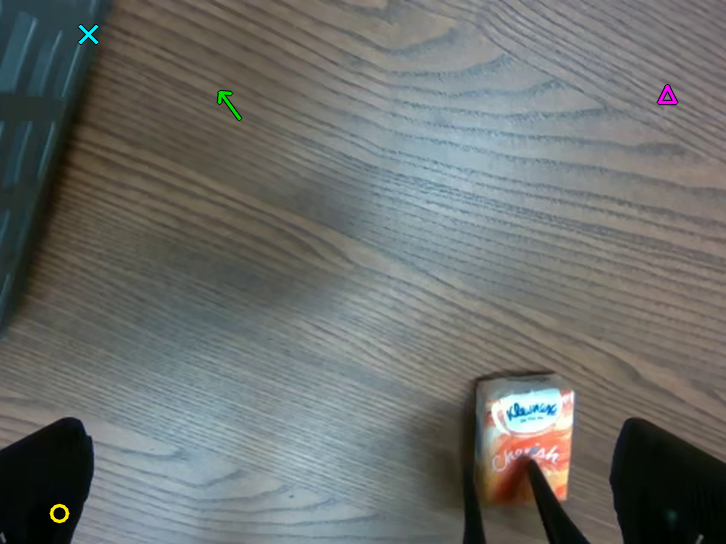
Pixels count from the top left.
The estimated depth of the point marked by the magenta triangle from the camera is 27 cm.
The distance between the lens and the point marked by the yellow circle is 8 cm.
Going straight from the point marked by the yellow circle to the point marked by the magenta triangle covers 32 cm.
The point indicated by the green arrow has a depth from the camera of 25 cm.
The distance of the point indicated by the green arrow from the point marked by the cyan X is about 6 cm.
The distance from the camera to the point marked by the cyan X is 21 cm.
